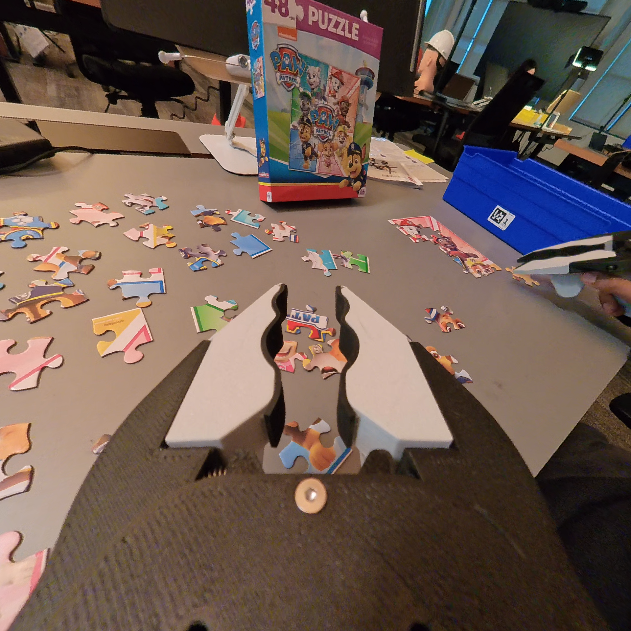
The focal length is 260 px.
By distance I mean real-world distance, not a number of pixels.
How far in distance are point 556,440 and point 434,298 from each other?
6.98 inches

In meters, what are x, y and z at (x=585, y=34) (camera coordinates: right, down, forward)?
(3.844, -4.008, 3.770)

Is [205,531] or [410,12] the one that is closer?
[205,531]

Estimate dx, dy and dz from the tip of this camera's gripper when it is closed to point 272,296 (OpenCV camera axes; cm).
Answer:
(-2.0, 0.6, -3.0)

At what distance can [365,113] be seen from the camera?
1.296 feet

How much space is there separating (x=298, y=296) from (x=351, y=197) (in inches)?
10.09

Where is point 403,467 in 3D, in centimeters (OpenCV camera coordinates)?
(2.2, 3.7, 6.5)

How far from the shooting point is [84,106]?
2153 mm

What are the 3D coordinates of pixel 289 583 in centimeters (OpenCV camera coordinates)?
(-0.4, 4.1, 4.0)

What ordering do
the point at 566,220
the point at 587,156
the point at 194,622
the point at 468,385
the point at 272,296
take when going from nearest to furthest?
1. the point at 194,622
2. the point at 272,296
3. the point at 468,385
4. the point at 566,220
5. the point at 587,156

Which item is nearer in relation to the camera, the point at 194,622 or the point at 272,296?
the point at 194,622

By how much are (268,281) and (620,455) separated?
0.43 meters

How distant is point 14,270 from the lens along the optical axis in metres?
0.22

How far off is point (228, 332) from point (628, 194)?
1922 mm

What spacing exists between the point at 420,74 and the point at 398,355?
317.1 centimetres

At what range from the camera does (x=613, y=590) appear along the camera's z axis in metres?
0.17

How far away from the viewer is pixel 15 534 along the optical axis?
4.96 inches

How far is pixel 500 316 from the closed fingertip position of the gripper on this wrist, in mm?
306

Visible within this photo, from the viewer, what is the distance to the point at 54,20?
104.9 cm

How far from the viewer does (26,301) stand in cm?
20.4

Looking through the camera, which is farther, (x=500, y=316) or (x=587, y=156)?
(x=587, y=156)

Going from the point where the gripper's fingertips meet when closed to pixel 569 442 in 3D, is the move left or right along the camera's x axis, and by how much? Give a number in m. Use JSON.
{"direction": "right", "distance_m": 0.282}

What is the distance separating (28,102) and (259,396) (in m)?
3.26

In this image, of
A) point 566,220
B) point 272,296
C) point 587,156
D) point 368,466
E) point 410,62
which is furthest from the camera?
point 587,156

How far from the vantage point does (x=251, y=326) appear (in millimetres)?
101

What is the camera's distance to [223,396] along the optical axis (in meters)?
0.07

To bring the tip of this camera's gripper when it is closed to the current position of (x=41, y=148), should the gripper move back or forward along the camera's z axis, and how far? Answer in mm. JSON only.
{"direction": "forward", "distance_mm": 161}
